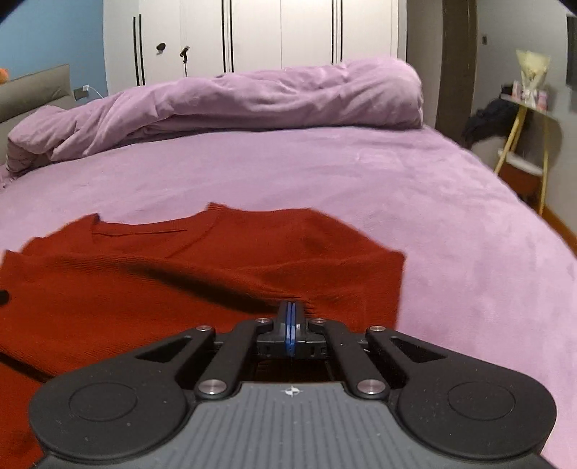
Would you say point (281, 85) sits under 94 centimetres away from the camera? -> Yes.
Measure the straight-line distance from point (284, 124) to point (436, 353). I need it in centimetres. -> Roughly 66.0 centimetres.
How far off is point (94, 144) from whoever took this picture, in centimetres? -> Roughly 65.8 centimetres.
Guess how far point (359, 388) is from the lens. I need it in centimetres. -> Roughly 5.5 centimetres.
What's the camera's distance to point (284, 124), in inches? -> Roughly 24.9 inches.
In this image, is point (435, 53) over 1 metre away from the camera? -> Yes.
